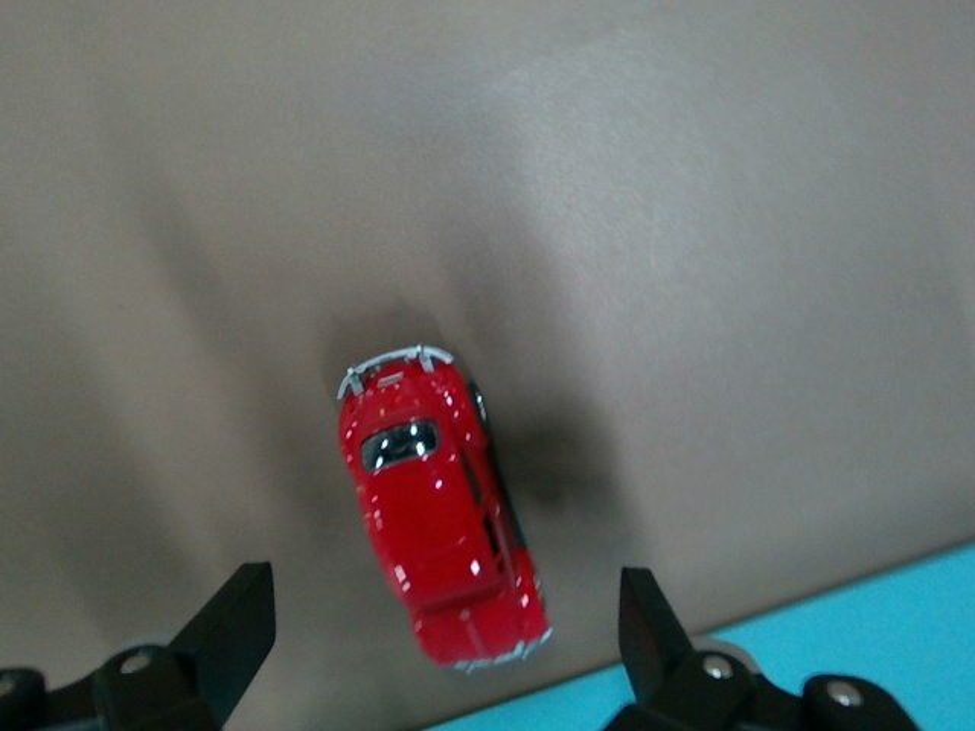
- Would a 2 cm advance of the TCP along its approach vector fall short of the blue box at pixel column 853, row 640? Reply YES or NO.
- YES
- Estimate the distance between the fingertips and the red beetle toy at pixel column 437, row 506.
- 0.9 in
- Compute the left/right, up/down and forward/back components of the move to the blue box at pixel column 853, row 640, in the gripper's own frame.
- right by 5.5 in; down by 1.7 in; forward by 1.5 in
